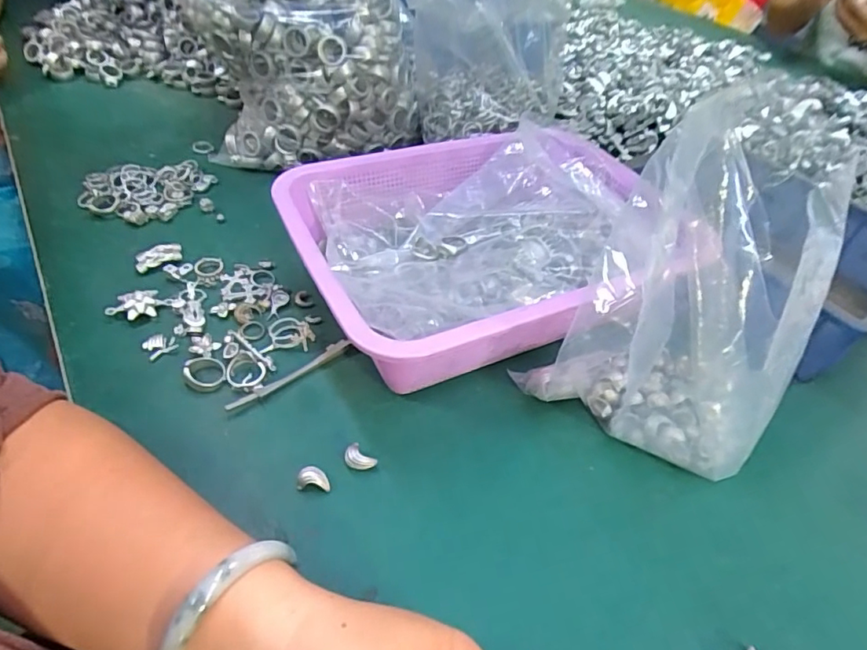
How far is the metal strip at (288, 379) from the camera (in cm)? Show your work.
Opposite edges: (227, 412), (350, 341)
True size ≈ 10.0 cm
Apparent size = √((350 - 227)² + (412 - 341)²) = 142 px
Focal length ≈ 530 px
Distance from the camera = focal length × true size / apparent size = 530 × 10.0 / 142 = 37.3 cm
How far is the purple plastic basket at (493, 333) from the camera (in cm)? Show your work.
Opposite edges: (287, 235), (638, 176)
True size ≈ 28.1 cm
Apparent size = √((638 - 287)² + (235 - 176)²) = 356 px
Distance from the camera = focal length × true size / apparent size = 530 × 28.1 / 356 = 41.8 cm
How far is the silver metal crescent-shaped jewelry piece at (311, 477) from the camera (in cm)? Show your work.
Opposite edges: (296, 483), (330, 483)
True size ≈ 2.0 cm
Apparent size = 330 - 296 = 34 px
Distance from the camera = focal length × true size / apparent size = 530 × 2.0 / 34 = 31.2 cm
